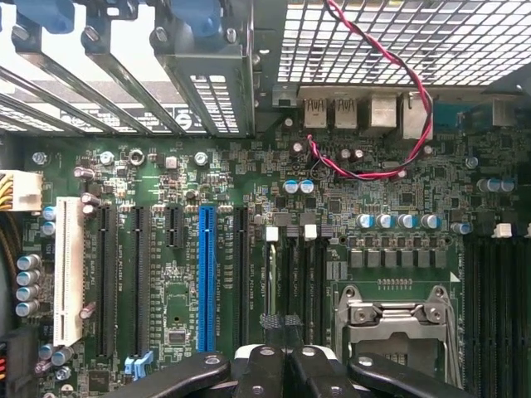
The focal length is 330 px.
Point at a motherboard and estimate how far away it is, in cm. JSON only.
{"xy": [218, 240], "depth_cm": 20.5}
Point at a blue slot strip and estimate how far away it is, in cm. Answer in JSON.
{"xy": [207, 264], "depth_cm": 19.8}
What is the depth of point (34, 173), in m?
0.20
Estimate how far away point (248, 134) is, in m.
0.20
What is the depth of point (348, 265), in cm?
20.5
